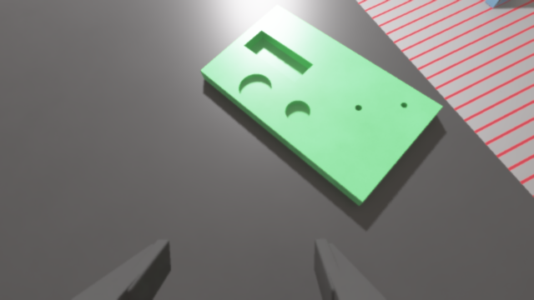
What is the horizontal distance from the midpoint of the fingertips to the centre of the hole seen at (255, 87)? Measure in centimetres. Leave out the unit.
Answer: 15
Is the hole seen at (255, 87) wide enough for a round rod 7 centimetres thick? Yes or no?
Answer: No
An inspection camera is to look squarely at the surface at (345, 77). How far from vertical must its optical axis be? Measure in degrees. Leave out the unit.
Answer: 0
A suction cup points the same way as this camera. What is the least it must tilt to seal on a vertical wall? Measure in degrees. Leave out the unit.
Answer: 67
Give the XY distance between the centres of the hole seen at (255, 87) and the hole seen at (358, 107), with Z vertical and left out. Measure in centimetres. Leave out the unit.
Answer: 9
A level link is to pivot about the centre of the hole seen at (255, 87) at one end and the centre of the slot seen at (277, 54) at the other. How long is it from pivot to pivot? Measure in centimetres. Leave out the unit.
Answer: 4
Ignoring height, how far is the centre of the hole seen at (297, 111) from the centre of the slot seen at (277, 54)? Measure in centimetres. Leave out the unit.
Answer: 6
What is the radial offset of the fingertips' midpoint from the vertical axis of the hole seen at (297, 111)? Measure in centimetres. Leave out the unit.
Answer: 12
